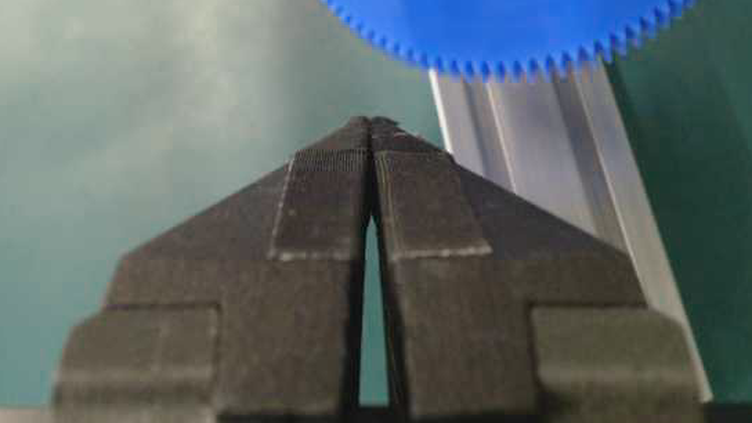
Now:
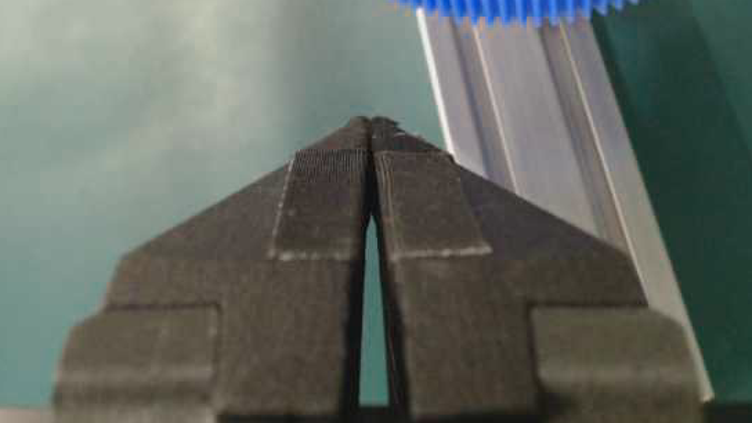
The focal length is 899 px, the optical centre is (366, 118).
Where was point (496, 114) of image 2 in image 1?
[496, 114]
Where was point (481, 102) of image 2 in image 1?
[481, 103]
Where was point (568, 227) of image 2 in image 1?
on the gripper
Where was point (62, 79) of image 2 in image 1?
[62, 79]
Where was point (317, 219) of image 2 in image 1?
on the gripper
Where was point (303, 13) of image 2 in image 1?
[302, 12]
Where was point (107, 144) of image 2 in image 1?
[106, 144]
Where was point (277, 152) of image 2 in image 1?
[277, 153]
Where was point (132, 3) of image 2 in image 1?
[131, 3]
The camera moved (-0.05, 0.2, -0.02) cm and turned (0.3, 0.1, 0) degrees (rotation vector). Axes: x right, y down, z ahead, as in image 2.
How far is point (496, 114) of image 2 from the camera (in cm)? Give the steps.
In image 1: (496, 114)
Lens distortion: small
Corrected for the turn = (496, 114) rotated by (-0.3, -0.1, 0) degrees = (494, 119)
Disparity in y = 119 - 114 = 5 px, too small to triangulate
Depth by eye ≈ 30.7 cm
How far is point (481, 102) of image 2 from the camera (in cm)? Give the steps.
In image 1: (481, 103)
Lens distortion: small
Corrected for the turn = (481, 103) rotated by (-0.3, -0.1, 0) degrees = (479, 108)
Disparity in y = 108 - 102 = 6 px, too small to triangulate
Depth by eye ≈ 31.1 cm
